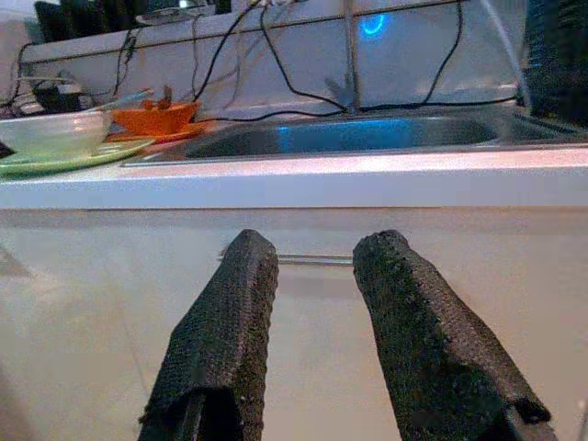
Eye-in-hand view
How do point 97,241 and point 443,390 compare, which is closer to the camera? point 443,390
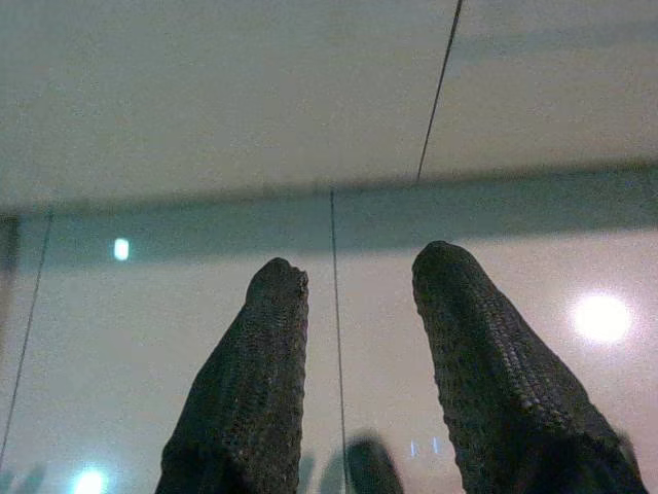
How do point 394,472 and point 296,287 compare, which is closer to the camera? point 296,287
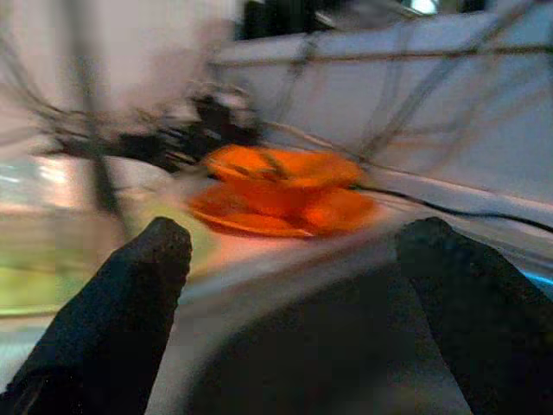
How do point 173,398 and point 507,355 compare, which is closer to the camera? point 507,355
